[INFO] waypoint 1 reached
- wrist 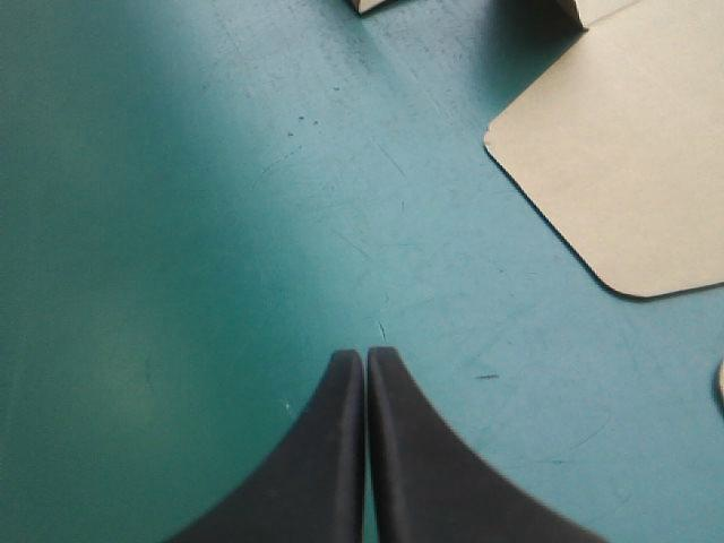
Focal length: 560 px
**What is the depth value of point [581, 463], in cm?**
About 21.2 centimetres.

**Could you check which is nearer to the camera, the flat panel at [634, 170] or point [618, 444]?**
Point [618, 444].

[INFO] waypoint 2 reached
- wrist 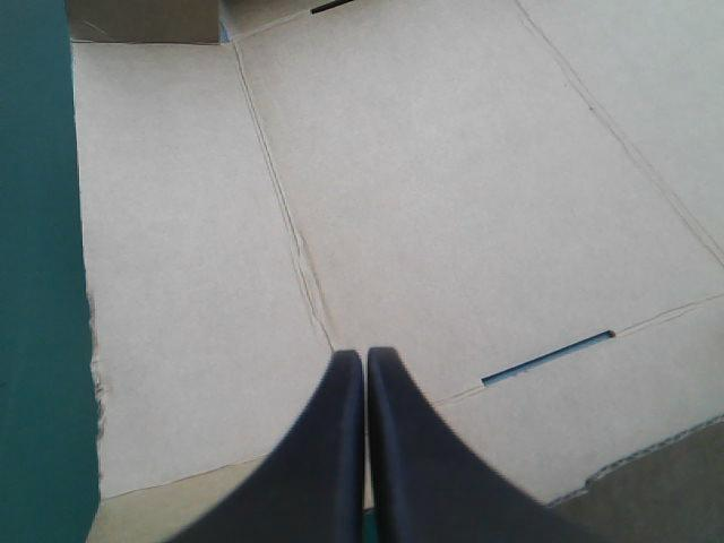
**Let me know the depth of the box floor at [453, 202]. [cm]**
About 27.3 centimetres.

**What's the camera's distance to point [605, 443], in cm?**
About 21.5 centimetres.

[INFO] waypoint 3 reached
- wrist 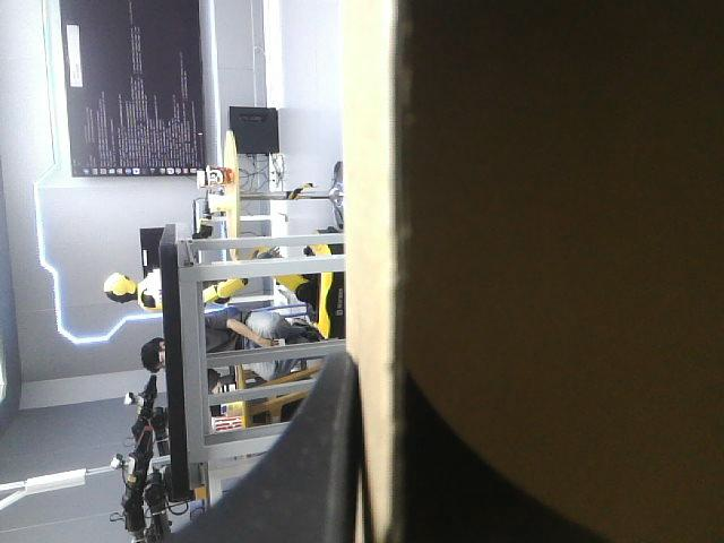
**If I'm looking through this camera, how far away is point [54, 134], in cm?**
About 471.7 centimetres.

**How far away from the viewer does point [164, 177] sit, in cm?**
About 496.7 centimetres.

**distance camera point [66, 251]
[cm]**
About 473.8 centimetres.

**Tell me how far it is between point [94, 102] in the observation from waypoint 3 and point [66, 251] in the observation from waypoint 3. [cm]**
About 128.8 centimetres.

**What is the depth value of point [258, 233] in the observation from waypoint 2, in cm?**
About 27.9 centimetres.

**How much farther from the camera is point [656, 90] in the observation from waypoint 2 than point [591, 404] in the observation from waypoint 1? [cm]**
6.8 centimetres.

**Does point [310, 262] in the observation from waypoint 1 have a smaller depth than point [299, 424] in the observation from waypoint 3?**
No.

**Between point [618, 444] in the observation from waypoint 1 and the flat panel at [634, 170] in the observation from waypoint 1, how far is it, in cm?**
About 12.8 centimetres.

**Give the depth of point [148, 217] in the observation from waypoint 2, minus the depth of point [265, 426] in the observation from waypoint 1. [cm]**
6.0 centimetres.

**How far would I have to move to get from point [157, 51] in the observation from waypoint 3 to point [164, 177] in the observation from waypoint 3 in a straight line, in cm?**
About 109.4 centimetres.

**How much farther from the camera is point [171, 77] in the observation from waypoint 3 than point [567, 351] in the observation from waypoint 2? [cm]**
473.1 centimetres.

